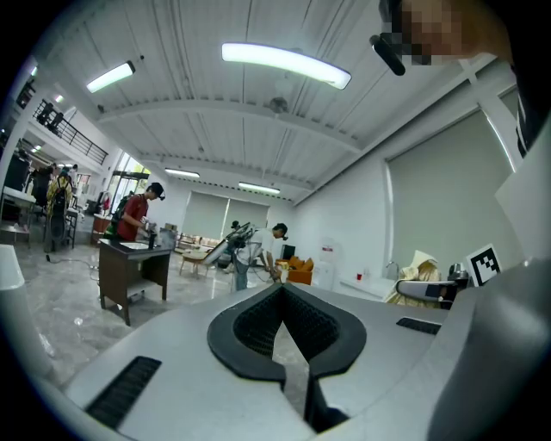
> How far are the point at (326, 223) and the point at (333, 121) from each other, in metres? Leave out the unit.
2.08
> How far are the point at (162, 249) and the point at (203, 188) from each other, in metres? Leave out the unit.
3.85
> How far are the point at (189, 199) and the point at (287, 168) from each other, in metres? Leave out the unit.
3.86
